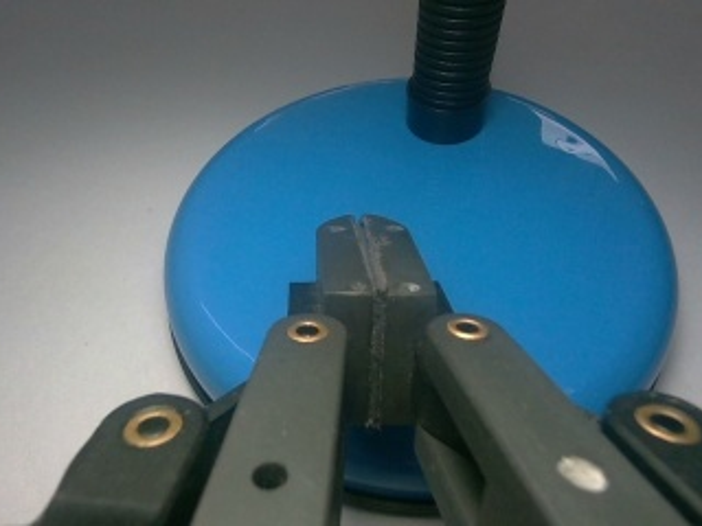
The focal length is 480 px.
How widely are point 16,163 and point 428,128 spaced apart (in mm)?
166

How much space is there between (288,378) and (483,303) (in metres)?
0.07

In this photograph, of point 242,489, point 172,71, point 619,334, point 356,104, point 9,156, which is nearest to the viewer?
point 242,489

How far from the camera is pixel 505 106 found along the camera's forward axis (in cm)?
16.0

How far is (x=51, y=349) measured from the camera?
0.442ft

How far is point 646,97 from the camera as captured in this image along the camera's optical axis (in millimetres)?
204

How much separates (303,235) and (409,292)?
2.16 inches

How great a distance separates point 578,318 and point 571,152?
58 mm

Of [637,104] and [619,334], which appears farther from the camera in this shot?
[637,104]

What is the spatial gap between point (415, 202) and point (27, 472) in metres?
0.12

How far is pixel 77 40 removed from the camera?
252mm

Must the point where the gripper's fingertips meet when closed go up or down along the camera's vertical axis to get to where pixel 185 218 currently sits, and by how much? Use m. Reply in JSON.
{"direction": "up", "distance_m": 0.019}

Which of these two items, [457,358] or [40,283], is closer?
[457,358]

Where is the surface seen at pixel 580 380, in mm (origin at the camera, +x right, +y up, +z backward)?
(49, -25, -105)

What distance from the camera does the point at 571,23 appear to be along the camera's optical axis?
0.24 metres

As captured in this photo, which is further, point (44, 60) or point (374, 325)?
point (44, 60)

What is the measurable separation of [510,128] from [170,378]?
0.416 ft

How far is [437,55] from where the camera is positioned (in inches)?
5.14

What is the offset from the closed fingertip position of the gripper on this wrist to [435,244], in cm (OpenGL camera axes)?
(1.9, 1.1, -1.3)

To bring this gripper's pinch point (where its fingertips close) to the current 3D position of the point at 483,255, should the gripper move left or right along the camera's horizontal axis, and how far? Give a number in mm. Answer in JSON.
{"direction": "right", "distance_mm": 31}

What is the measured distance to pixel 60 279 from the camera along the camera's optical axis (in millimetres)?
150

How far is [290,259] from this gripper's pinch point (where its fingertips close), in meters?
0.02

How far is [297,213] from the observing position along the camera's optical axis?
0.13 m

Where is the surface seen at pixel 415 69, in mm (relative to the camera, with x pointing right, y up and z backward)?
(19, 56, -140)

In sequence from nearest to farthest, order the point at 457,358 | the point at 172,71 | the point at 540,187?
the point at 457,358 → the point at 540,187 → the point at 172,71

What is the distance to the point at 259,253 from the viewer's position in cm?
12.5

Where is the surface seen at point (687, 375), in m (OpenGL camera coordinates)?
(0.087, -0.029, -0.128)
